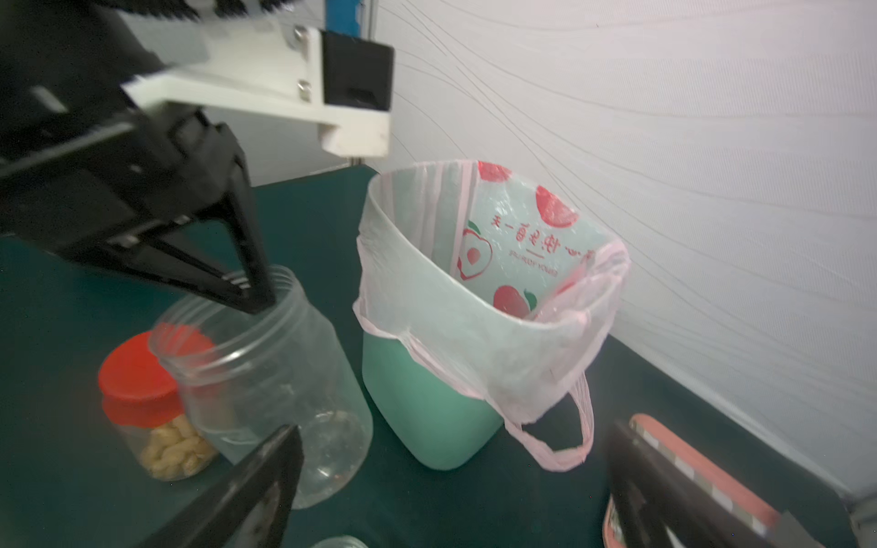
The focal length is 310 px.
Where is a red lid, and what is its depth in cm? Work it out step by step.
Pixel: (141, 398)
Opposite edges: (115, 350), (156, 426)
Span in the image = √((156 − 115)² + (426 − 350)²) = 86 px
Actual span ≈ 6.4 cm
Distance = focal length × actual span / span in the image = 310 × 6.4 / 86 = 23.1 cm
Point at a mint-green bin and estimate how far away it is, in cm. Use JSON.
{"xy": [443, 423], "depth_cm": 30.8}
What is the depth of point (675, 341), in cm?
57.3
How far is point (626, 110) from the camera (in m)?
0.494
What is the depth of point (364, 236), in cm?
25.6
